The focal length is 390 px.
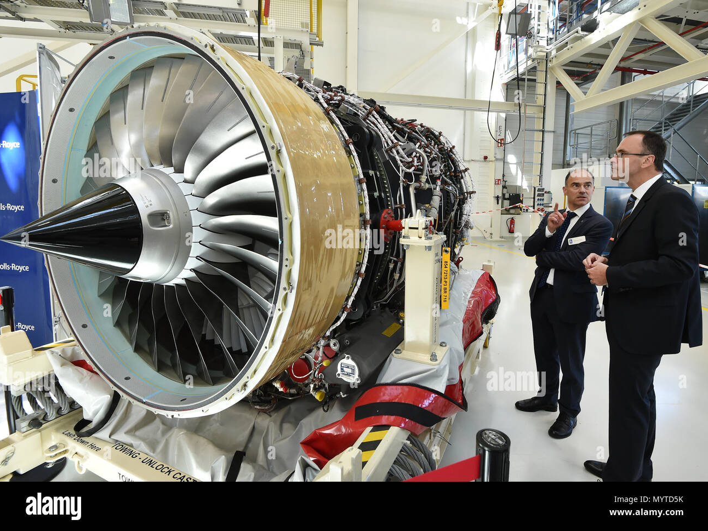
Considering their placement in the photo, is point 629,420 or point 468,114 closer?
point 629,420

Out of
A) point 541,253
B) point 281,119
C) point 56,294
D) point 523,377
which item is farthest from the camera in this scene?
point 523,377

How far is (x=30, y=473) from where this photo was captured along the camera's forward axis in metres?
1.99

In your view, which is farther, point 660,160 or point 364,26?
point 364,26

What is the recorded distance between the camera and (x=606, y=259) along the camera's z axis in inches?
74.2

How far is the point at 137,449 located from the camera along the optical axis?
1666mm

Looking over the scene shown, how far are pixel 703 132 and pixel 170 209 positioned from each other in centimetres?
1614

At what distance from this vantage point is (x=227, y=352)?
1.50 metres

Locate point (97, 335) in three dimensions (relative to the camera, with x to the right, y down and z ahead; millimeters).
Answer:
(-999, 272, 1506)

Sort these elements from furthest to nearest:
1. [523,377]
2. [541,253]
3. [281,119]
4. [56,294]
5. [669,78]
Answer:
[669,78], [523,377], [541,253], [56,294], [281,119]

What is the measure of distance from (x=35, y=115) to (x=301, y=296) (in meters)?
3.18

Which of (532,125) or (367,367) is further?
(532,125)

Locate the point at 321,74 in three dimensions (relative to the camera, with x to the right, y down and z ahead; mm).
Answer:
(-779, -4647, 9392)

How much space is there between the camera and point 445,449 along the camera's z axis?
7.07 feet

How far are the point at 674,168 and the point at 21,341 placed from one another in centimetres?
1267

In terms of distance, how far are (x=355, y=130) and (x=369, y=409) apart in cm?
122

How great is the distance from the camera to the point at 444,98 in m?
7.60

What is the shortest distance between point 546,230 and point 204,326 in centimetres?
217

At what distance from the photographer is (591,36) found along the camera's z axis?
6.94m

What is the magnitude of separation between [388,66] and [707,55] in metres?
6.59

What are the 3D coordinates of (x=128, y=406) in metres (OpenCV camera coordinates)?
(-1.08, 0.67, 1.84)

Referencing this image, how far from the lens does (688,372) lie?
123 inches

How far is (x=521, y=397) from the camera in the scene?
280 cm
